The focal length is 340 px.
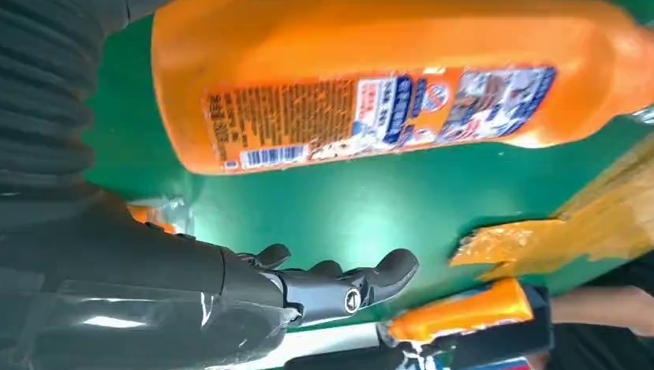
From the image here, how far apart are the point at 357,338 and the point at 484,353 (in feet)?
0.89

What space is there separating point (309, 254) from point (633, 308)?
757mm

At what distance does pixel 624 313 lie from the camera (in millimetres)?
717

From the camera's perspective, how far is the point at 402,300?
25.11 inches

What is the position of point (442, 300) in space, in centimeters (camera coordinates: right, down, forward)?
(22.7, 22.7, 66.1)

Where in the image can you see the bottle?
(388, 84)

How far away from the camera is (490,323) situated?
0.61m

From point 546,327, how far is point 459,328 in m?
0.17

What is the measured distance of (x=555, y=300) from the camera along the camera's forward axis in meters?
0.80

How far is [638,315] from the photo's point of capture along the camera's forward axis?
702mm

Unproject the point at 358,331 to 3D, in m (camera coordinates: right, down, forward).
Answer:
(0.073, 0.335, 0.774)

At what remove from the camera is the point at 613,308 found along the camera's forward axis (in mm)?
729

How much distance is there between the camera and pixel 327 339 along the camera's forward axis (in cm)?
74.8

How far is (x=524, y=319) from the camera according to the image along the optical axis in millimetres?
588
